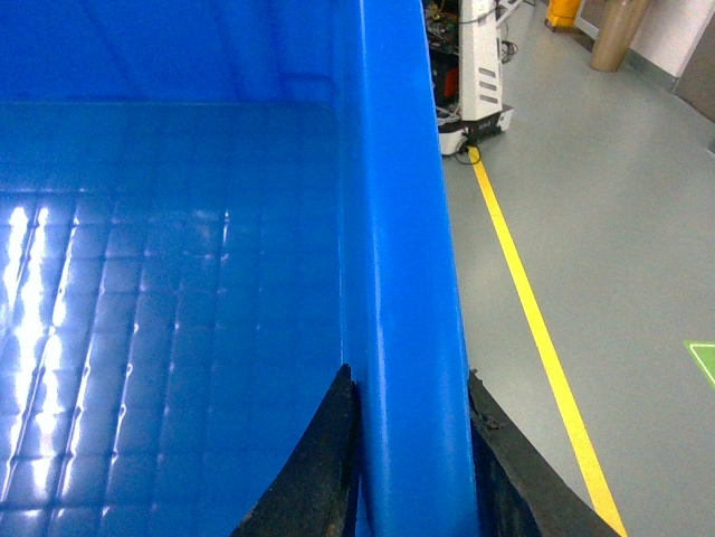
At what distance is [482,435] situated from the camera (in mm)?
71

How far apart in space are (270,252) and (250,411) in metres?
0.084

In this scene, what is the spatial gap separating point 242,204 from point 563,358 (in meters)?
1.315

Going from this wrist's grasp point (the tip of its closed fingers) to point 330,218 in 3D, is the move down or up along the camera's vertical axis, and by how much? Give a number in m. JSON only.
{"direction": "up", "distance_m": 0.056}

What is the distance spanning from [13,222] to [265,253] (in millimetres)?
142

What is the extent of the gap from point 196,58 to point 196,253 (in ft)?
0.382

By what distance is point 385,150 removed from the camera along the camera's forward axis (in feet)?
0.284

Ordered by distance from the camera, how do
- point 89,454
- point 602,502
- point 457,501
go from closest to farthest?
point 457,501
point 89,454
point 602,502

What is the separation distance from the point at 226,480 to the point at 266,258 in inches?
4.37

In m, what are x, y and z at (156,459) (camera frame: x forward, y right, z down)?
(0.207, -0.097, 0.085)

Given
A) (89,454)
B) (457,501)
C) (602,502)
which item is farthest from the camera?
(602,502)

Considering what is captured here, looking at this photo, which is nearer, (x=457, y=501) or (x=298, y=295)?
(x=457, y=501)

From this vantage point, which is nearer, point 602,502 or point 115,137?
point 115,137

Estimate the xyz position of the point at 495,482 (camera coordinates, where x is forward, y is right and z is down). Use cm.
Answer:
(6.6, 1.9, 3.0)

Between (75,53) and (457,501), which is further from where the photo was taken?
(75,53)

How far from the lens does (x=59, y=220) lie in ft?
0.819

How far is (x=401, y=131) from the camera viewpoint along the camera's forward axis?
3.45 inches

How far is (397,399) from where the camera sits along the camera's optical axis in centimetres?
7.1

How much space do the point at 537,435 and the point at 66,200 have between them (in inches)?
47.93

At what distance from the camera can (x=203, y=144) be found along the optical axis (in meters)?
0.266

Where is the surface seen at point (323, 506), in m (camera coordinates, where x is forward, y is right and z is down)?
(0.062, -0.006, 0.032)

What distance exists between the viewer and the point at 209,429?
8.34 inches

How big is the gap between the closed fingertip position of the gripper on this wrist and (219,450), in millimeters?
145

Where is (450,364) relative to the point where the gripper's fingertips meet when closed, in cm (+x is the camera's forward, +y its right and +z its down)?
(-2.8, 0.5, -0.9)

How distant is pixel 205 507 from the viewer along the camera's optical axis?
7.88 inches

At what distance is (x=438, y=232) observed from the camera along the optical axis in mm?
80

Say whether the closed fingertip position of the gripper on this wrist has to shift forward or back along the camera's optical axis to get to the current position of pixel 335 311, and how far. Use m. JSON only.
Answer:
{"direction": "forward", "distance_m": 0.134}
